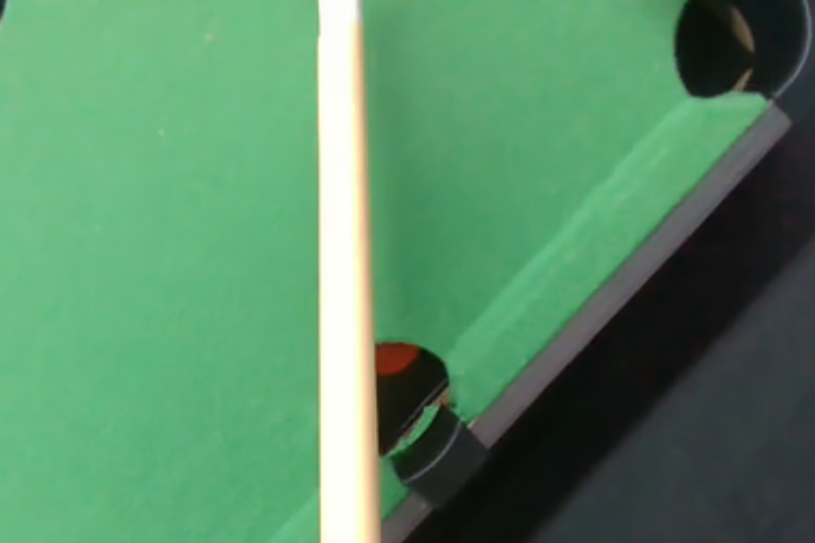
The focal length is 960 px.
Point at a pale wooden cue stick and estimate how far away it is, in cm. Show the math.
Pixel: (351, 509)
Opposite edges: (320, 338), (374, 337)
Apparent span = √((374 − 320)² + (338 − 337)²) = 54 px
Actual span ≈ 1.1 cm
Depth = focal length × actual span / apparent span = 960 × 1.1 / 54 = 19.6 cm
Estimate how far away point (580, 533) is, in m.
0.364
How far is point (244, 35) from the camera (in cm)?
28.0
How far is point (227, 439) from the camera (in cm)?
29.4
